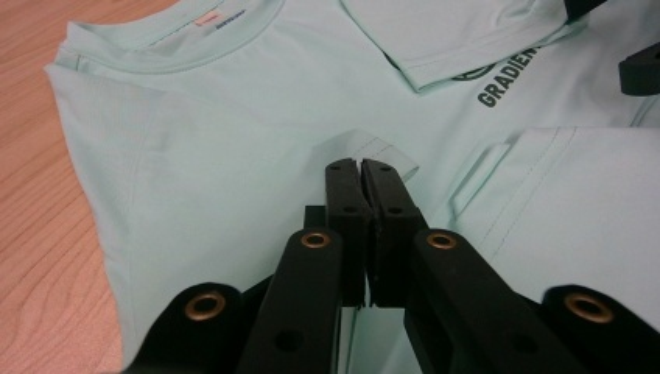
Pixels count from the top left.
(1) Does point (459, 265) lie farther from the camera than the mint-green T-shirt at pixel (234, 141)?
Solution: Nope
